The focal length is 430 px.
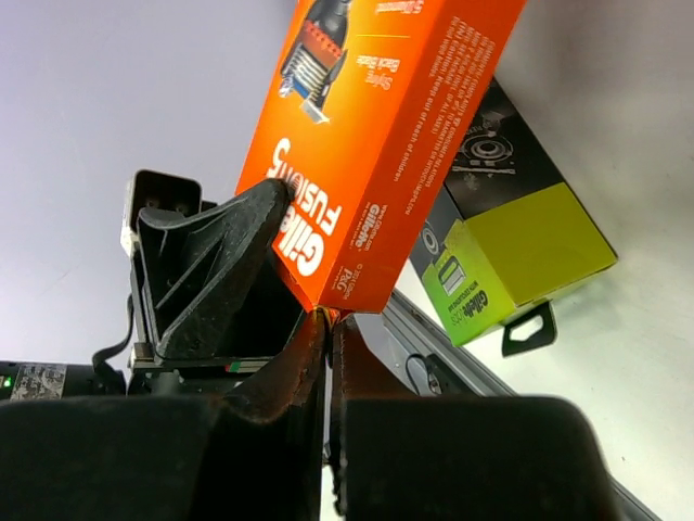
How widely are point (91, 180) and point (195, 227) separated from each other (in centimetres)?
42.5

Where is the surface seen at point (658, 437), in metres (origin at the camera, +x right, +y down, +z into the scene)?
(0.149, 0.084, 0.203)

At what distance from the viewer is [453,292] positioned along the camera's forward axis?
23.0 centimetres

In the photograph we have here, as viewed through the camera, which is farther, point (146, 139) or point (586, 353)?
point (146, 139)

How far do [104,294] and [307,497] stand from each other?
1.966 ft

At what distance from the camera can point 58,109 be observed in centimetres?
49.5

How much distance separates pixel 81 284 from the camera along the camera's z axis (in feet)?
1.838

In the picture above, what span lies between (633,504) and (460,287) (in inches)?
6.55

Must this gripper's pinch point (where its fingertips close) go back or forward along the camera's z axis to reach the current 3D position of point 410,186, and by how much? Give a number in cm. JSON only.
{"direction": "back", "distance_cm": 2.9}

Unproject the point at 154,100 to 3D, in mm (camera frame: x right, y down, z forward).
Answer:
(-237, -199, 519)

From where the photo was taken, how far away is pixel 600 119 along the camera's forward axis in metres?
0.169

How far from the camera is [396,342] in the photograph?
0.651 meters

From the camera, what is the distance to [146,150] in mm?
533

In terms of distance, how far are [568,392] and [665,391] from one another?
0.265 feet

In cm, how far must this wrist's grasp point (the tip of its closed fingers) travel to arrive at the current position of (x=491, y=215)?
8.9

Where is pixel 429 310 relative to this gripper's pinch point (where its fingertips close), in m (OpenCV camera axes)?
(0.095, 0.033, 0.326)

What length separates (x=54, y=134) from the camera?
502 millimetres

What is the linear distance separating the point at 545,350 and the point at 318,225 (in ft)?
0.666

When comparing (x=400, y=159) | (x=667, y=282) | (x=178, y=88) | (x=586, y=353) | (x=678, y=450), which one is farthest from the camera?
(x=178, y=88)

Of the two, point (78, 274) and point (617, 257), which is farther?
point (78, 274)

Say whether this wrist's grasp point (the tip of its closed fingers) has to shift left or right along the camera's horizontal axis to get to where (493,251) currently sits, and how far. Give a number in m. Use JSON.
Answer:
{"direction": "right", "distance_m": 0.067}

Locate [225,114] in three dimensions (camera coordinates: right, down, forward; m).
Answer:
(-0.158, -0.190, 0.545)

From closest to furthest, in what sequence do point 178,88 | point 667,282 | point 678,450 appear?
1. point 667,282
2. point 678,450
3. point 178,88

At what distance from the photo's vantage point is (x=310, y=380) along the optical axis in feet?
0.280

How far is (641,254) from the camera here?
17.4 cm

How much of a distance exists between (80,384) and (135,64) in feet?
1.401

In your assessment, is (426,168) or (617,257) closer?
(426,168)
